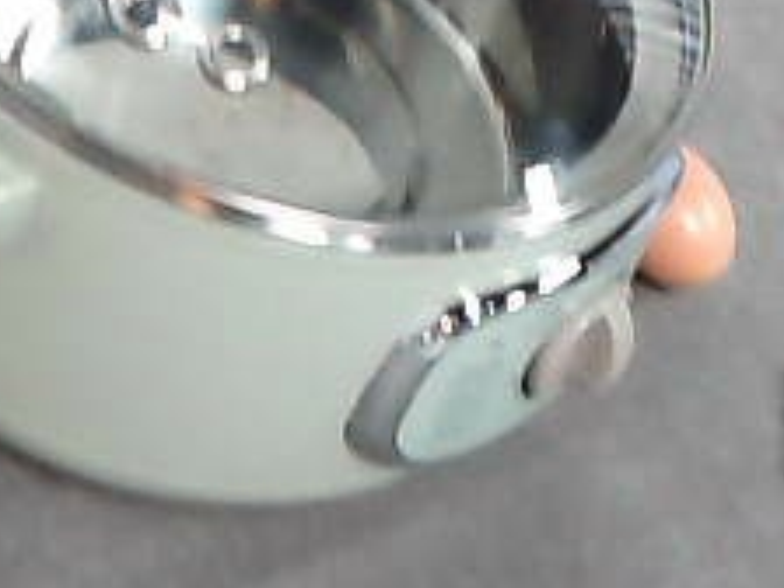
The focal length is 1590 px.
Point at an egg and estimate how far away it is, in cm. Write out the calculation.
Location: (698, 239)
Edge pixels: (677, 285), (718, 177)
Size in the image = √((718 - 677)² + (285 - 177)²) = 116 px
Actual size ≈ 4.1 cm
Depth = focal length · actual size / size in the image = 1590 · 4.1 / 116 = 56.2 cm
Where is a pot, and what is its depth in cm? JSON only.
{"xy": [232, 71], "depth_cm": 53.9}
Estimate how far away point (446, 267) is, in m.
0.362
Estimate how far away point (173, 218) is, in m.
0.341
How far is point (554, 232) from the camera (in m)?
0.380
